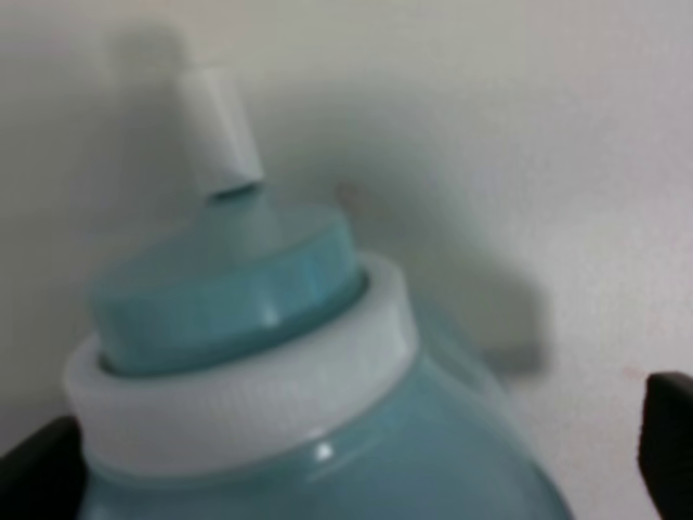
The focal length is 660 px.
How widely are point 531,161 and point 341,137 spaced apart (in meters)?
0.036

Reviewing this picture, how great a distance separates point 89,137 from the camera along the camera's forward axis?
0.377 feet

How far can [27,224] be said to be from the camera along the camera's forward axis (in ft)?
0.386

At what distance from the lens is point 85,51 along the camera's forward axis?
0.370 ft

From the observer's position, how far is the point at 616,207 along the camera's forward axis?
0.129 meters

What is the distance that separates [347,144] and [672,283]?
7.2cm

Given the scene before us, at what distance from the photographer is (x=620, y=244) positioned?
0.429 feet

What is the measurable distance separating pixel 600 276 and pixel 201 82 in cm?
8.5

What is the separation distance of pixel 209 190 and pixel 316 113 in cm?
2.4

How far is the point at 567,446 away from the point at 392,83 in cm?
8.3

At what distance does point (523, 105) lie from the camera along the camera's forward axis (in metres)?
0.122

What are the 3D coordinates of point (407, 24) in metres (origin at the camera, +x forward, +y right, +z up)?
(0.115, 0.011, 0.040)

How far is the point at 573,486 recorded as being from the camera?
14.1 cm

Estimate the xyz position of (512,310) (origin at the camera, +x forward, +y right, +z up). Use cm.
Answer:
(13.2, 3.3, -1.1)

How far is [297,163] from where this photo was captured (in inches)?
4.74

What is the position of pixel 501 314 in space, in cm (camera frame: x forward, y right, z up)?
(13.2, 3.1, -1.2)

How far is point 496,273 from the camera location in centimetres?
13.0

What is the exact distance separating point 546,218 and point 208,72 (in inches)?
2.71
